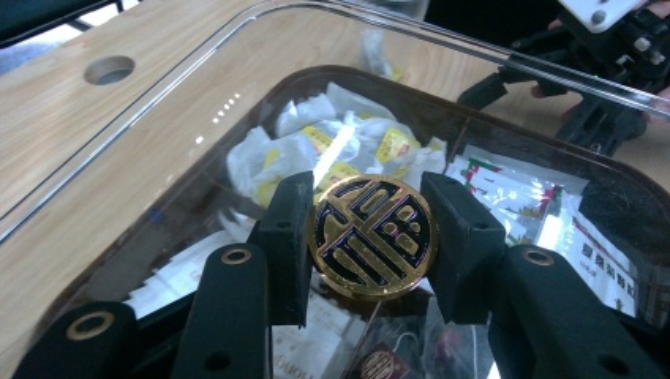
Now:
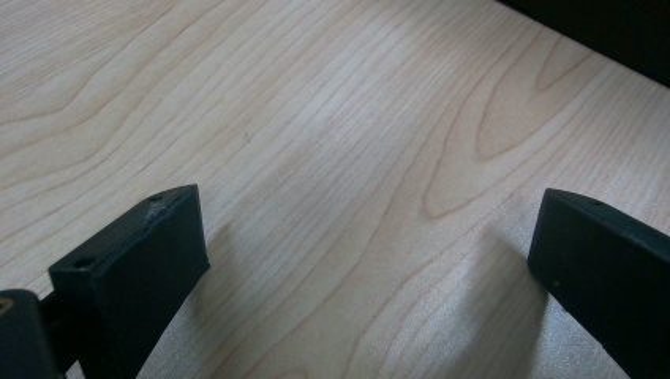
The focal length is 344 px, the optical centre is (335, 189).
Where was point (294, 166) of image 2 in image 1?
out of view
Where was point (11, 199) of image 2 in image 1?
out of view
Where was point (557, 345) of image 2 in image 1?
out of view
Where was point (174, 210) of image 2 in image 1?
on the gripper
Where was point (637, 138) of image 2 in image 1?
out of view
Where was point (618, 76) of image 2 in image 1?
out of view
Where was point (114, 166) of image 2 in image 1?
out of view
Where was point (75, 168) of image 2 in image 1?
out of view
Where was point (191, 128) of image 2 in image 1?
out of view
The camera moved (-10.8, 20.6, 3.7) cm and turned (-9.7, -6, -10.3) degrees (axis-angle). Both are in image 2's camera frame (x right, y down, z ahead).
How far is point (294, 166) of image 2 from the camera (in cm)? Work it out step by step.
Match in image 1: out of view, so can't triangulate
Depth by eye: about 10.9 cm
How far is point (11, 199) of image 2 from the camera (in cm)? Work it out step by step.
Match in image 1: out of view, so can't triangulate
Depth by eye: about 10.3 cm
